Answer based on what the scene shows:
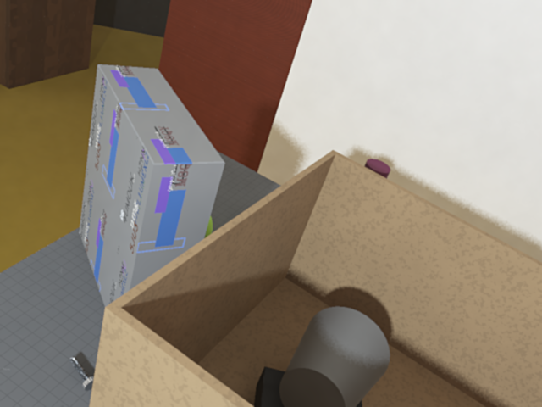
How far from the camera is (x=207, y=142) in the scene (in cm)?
41.1

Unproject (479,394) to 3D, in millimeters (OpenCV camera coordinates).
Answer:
(209, 191, 533)

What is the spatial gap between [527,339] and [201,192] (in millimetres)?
327

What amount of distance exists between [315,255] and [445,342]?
157 millimetres

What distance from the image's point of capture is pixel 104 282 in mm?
498

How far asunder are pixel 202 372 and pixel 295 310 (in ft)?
1.002

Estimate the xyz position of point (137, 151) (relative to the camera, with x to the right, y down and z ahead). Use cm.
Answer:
(-9.8, -3.8, 39.3)

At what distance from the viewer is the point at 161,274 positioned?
0.318 meters

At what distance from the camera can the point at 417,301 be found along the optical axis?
529mm

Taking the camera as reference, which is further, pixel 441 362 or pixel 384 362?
pixel 441 362

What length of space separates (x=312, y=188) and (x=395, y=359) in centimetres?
20.2

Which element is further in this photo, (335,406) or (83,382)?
(83,382)

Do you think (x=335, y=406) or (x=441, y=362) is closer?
(x=335, y=406)

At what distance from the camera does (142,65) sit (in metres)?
2.794

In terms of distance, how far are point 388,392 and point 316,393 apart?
141mm

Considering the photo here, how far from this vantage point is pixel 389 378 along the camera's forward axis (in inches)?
20.79

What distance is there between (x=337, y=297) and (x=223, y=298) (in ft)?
0.583

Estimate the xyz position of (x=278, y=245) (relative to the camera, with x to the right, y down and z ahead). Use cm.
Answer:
(0.7, 4.0, 50.7)

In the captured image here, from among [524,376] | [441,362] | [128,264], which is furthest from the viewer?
[441,362]

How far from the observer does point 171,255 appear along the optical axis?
0.430 meters

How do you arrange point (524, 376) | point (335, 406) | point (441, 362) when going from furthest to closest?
point (441, 362) → point (524, 376) → point (335, 406)

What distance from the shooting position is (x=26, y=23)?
213.0 centimetres

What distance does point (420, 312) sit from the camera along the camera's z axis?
1.748 ft
